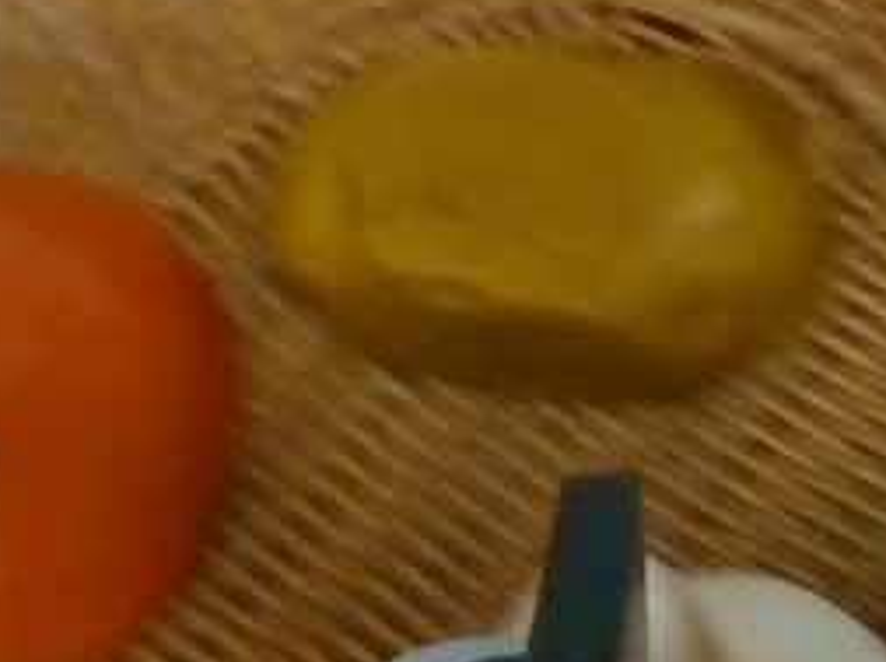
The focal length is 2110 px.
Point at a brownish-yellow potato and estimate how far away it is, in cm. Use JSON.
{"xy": [520, 218], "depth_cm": 31.7}
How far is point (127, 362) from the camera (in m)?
0.333
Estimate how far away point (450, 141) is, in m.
0.323
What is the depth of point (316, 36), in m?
0.396
